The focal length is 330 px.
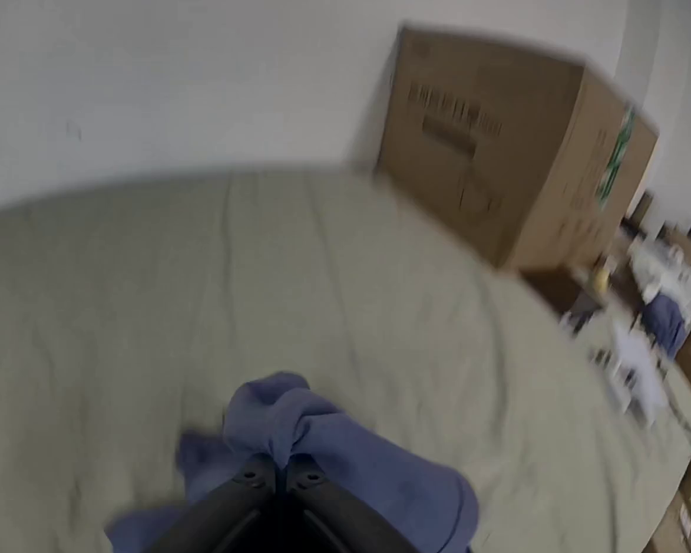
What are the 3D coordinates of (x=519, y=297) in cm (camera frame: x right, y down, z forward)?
(42.0, 4.0, 74.5)

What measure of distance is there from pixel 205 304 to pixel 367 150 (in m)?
0.795

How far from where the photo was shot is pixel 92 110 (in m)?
0.630

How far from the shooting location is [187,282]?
55.6 cm

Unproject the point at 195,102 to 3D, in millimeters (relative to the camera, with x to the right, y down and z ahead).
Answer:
(-375, -479, 762)

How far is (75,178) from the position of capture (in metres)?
0.714

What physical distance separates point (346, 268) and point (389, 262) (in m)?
0.110

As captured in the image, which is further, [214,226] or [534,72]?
[214,226]

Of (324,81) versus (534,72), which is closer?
(534,72)

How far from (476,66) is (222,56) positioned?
617 millimetres

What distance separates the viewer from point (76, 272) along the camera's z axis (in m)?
0.520

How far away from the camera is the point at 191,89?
28.89 inches

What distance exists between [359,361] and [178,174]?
0.761m

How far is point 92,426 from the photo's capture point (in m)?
0.310

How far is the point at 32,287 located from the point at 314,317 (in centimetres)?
57.2

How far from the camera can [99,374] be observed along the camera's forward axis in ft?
1.221

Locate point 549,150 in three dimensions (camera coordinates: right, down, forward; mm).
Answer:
(400, -247, 553)

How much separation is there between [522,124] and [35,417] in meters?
0.976

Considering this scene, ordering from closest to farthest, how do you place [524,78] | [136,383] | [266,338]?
1. [136,383]
2. [266,338]
3. [524,78]

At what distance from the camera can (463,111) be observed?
2.397 feet

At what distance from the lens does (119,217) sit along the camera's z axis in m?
0.695

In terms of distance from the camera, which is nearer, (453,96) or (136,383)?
(136,383)

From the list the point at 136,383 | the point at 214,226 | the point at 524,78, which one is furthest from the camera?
the point at 214,226
